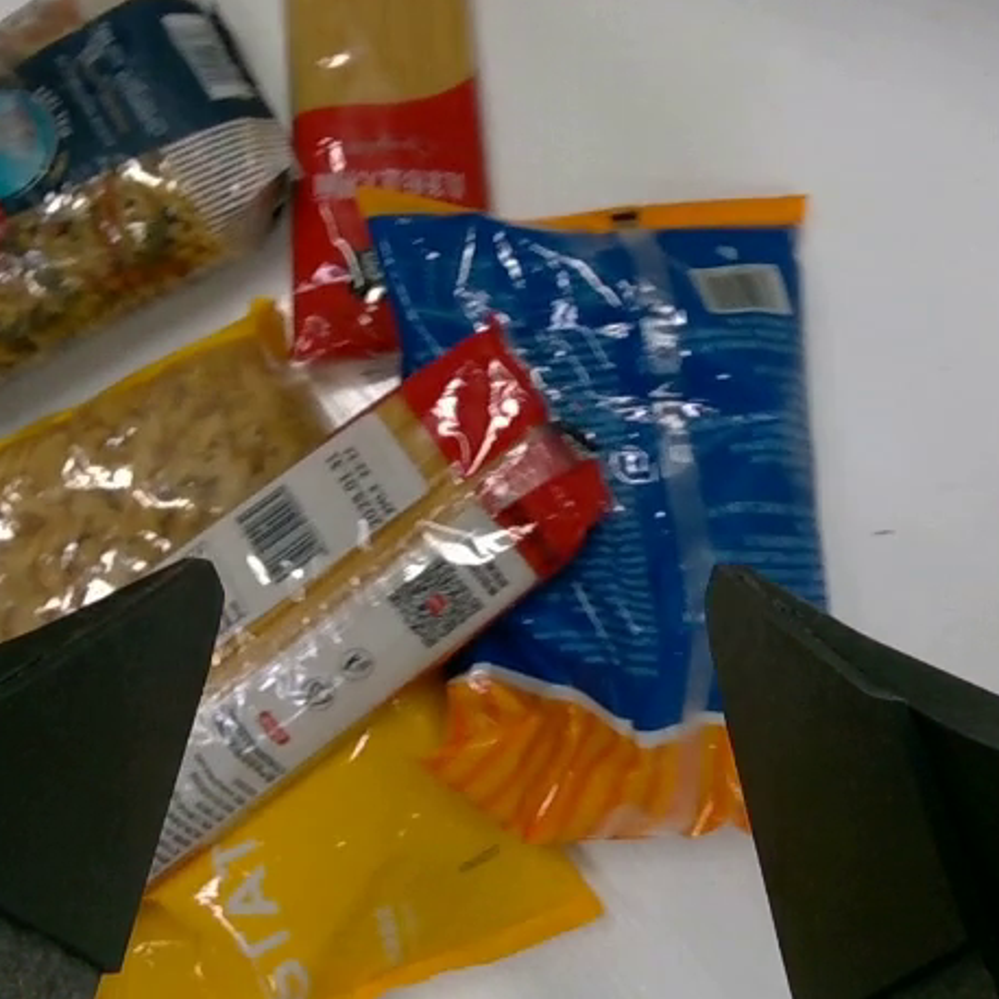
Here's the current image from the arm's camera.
Measured against the claw, the yellow bag at pixel 365,882 lies left.
